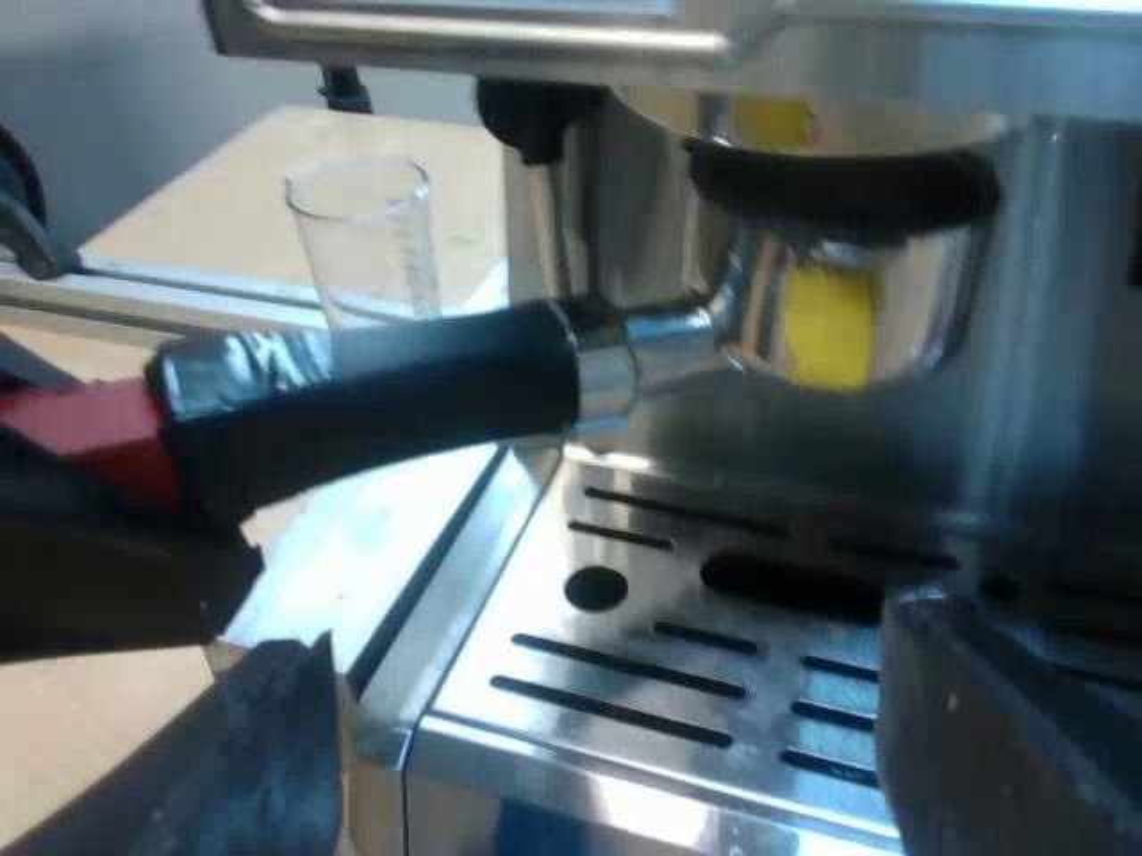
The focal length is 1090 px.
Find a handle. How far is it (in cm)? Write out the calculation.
Location: (272, 414)
Opposite edges: (167, 442), (567, 330)
Apparent size = √((567 − 167)² + (442 − 330)²) = 415 px
Real size ≈ 7.1 cm
Distance = focal length × real size ÷ apparent size = 1090 × 7.1 ÷ 415 = 18.6 cm
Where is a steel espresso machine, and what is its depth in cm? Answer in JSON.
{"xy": [807, 601], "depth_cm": 31.2}
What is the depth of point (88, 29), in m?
1.179
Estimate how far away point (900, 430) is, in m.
0.321
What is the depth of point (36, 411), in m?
0.182
